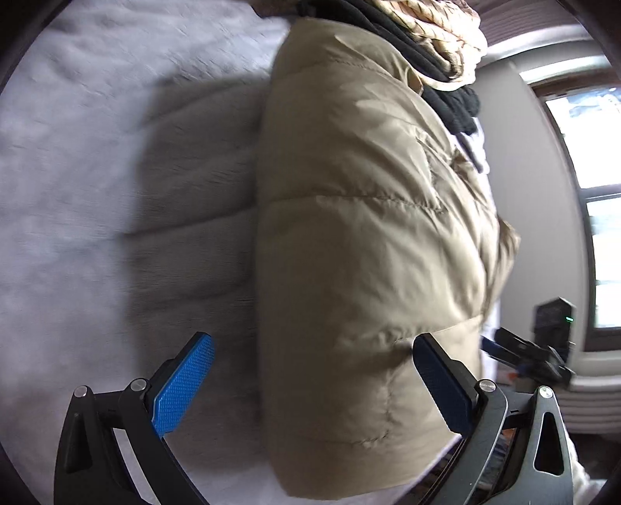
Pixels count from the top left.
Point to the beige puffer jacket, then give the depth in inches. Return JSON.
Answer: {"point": [368, 233], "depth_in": 4.4}
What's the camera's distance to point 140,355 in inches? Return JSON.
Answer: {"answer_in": 5.1}
